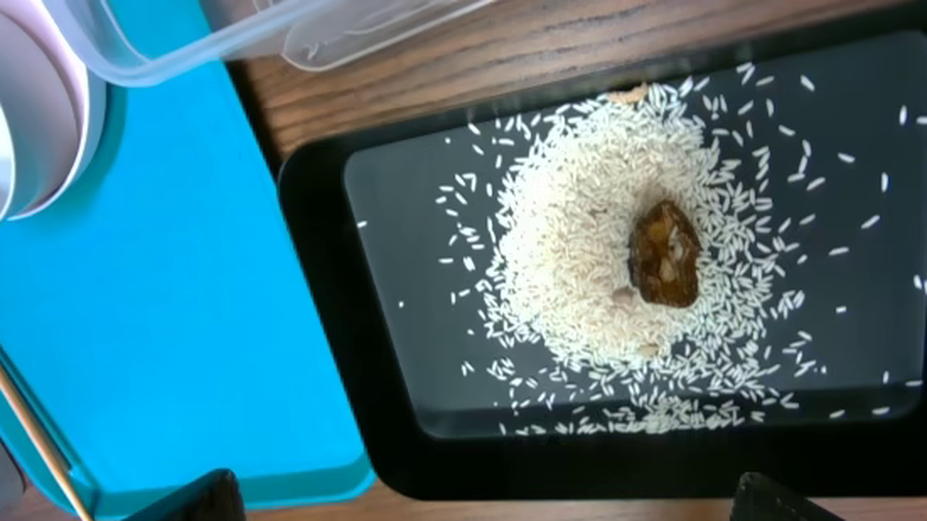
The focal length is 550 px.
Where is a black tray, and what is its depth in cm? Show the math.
Position in the image: (921, 452)
Edge pixels: (653, 63), (657, 497)
Size in the image = √((657 − 653)² + (497 − 63)²) = 434 px
Physical size ≈ 19.3 cm
Depth = focal length × physical size ÷ size in the image = 550 × 19.3 ÷ 434 = 24.5 cm
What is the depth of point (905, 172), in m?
0.210
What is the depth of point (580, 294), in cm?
25.7
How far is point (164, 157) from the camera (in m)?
0.290
